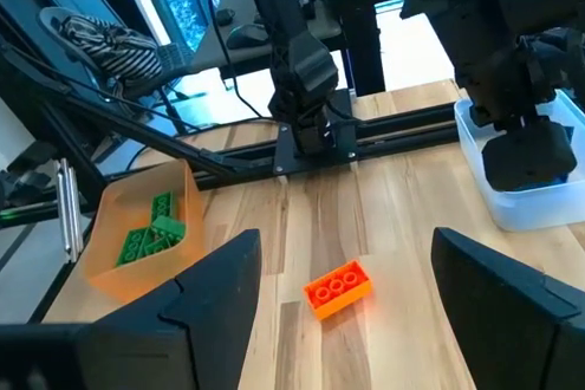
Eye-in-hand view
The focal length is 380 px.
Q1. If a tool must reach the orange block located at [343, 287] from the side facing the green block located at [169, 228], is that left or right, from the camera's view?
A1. Left.

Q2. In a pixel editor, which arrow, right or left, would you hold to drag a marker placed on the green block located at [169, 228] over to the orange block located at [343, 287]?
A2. Right.

